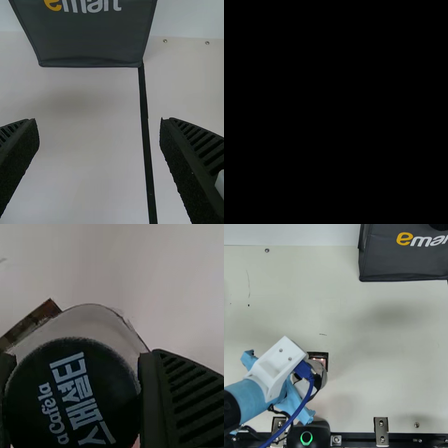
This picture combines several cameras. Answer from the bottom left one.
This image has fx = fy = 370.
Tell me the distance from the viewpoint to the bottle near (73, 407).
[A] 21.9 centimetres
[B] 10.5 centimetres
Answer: [B] 10.5 centimetres
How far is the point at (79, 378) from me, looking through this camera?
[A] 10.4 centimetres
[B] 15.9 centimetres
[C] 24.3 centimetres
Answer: [A] 10.4 centimetres
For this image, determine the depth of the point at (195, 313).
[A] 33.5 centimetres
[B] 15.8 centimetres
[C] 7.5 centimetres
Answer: [A] 33.5 centimetres
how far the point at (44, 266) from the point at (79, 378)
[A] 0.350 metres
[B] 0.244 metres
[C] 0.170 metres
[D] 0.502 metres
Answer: [B] 0.244 metres
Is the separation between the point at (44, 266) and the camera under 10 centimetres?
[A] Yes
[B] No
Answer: [B] No
